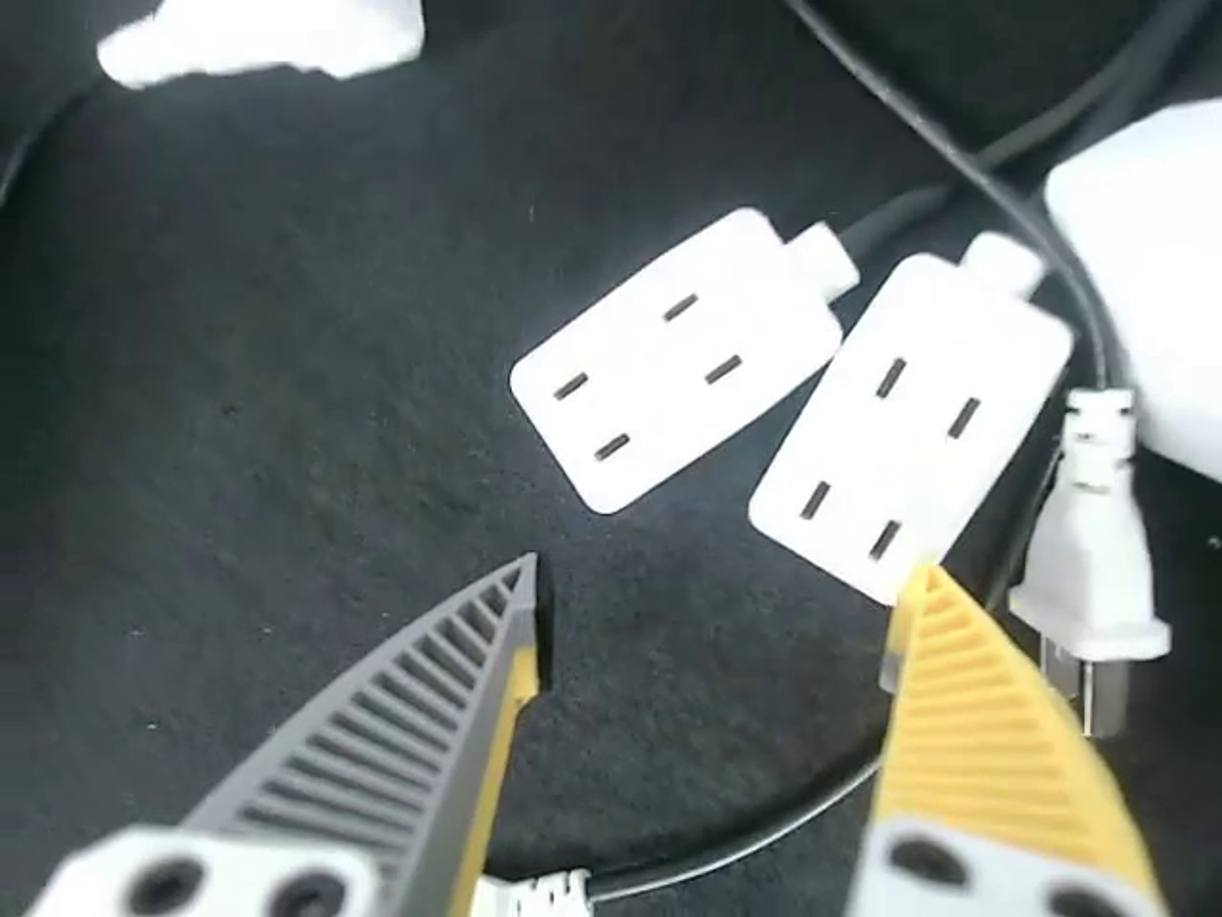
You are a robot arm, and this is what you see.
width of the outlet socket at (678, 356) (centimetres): 3
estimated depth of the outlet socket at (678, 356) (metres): 0.13
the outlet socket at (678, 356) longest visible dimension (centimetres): 5
